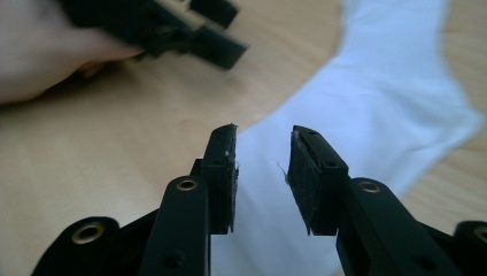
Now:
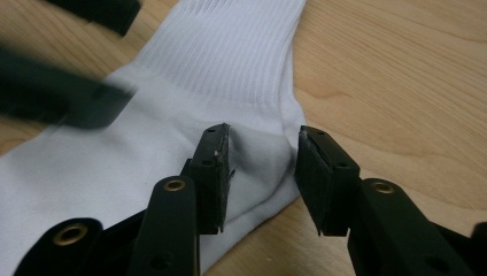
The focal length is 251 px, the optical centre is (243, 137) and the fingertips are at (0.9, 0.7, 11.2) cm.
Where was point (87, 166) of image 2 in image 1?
[242, 132]
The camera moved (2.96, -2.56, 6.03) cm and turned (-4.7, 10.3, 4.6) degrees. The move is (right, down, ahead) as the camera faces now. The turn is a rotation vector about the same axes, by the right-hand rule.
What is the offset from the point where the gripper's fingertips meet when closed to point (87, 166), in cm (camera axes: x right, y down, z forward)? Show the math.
Same point in image 1: (242, 132)
Lens distortion: small
Without the rotation = (242, 132) rotated by (4.7, -10.3, -4.6) degrees = (195, 113)
Disparity in x = 195 - 87 = 108 px
Pixels from centre = 195 - 243 = -48 px
Depth = (focal length * move right - pixels from centre * move ahead) / disparity = (251 * 2.96 - (-48) * 6.03) / 108 = (742.96 - (-289.44)) / 108 = 1032.4 / 108 = 9.6 cm
Right of the camera = (x - centre x) * depth / focal length = (87 - 243) * 9.6 / 251 = -6.0 cm
Down from the camera = (y - centre y) * depth / focal length = (166 - 137) * 9.6 / 251 = 1.1 cm
From the fingertips = (right, down, depth) - fingertips = (-6.0, 1.1, 9.6) - (0.9, 0.7, 11.2) = (-6.9, 0.4, -1.6) cm
Between the fingers? no
